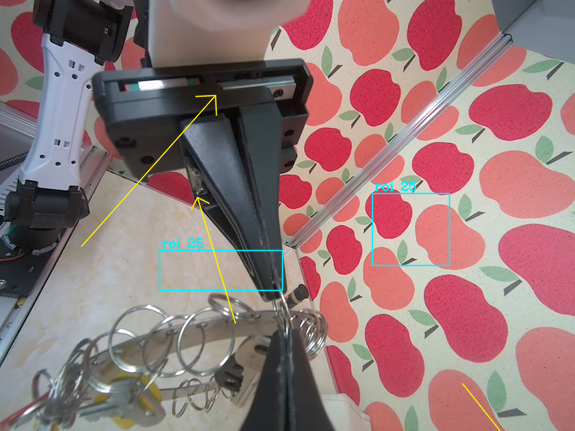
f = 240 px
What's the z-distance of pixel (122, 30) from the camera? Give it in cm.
33.5

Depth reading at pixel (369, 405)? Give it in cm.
67.4

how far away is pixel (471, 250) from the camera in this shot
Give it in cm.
62.0

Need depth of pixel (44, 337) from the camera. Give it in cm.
37.2

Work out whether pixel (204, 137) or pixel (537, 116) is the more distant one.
pixel (537, 116)

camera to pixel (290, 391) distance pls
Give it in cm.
6.6

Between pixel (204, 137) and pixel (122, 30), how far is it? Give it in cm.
38.1

